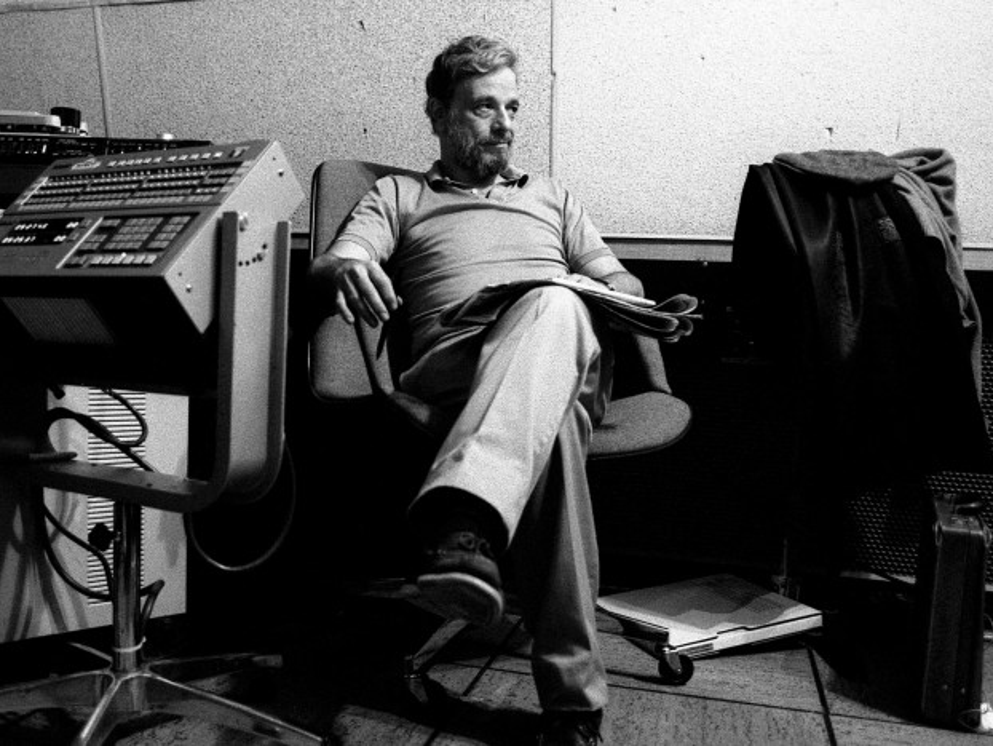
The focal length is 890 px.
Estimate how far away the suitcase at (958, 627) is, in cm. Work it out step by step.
Edges: (954, 494), (951, 728)
True size ≈ 34.3 cm
Size in pixels = sqrt((954 - 951)^2 + (728 - 494)^2) = 234 px
Distance = focal length * true size / size in pixels = 890 * 34.3 / 234 = 130.5 cm
